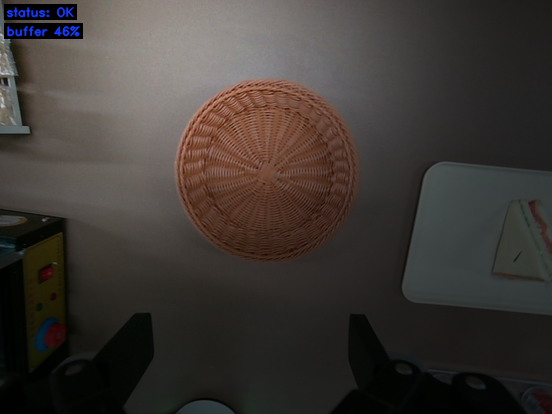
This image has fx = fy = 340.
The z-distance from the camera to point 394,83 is 54 cm.
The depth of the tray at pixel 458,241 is 60 cm.
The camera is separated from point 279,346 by 67 cm.
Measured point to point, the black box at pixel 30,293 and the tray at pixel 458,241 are 74 cm apart.
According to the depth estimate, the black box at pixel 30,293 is 55 cm from the camera.
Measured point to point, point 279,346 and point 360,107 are 48 cm apart.
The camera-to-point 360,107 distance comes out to 55 cm.
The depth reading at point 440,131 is 56 cm.
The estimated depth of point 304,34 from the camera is 53 cm.
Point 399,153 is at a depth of 57 cm.
